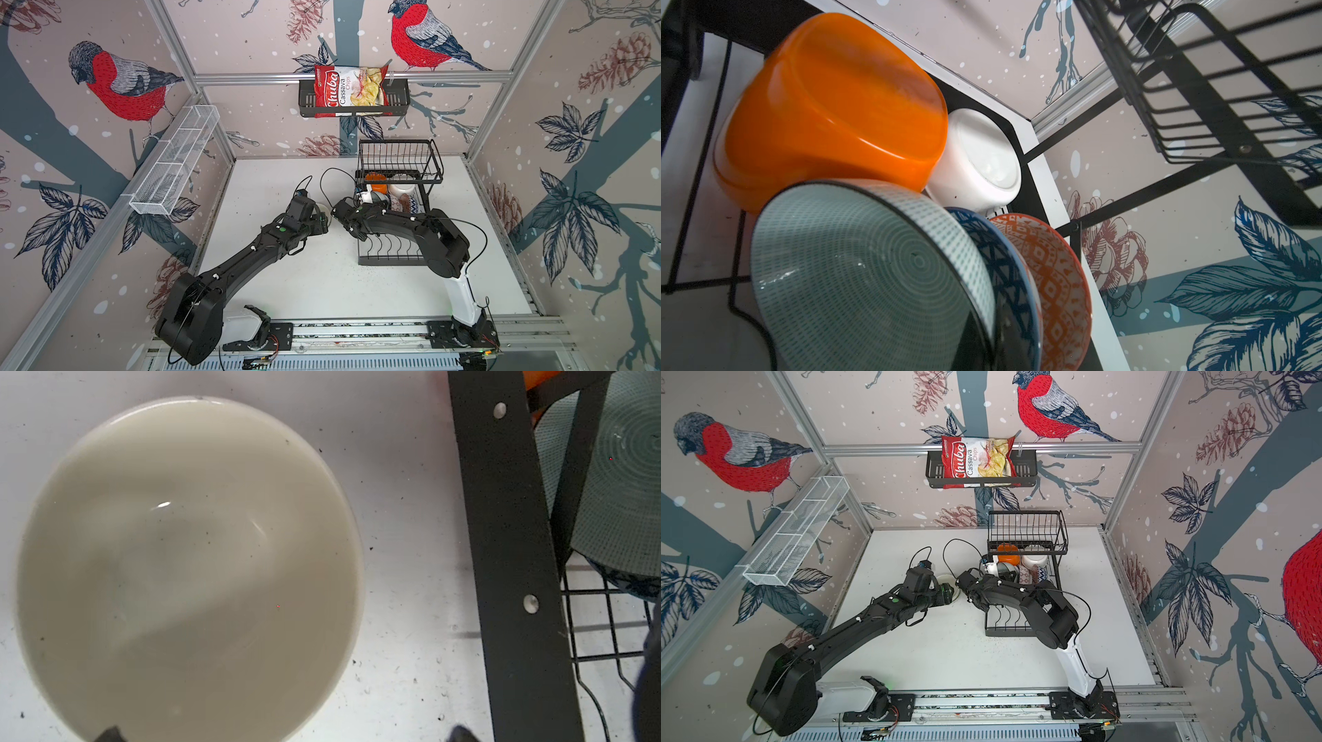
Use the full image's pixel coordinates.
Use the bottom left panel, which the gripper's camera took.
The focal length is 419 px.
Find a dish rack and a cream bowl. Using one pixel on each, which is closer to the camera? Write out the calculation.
Dish rack: pixel (509, 468), depth ≈ 21.8 cm
Cream bowl: pixel (189, 582), depth ≈ 19.7 cm
Comparison: 19.7 < 21.8
Answer: cream bowl
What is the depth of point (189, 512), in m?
0.19
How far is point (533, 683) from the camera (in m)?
0.20
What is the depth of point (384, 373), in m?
0.28
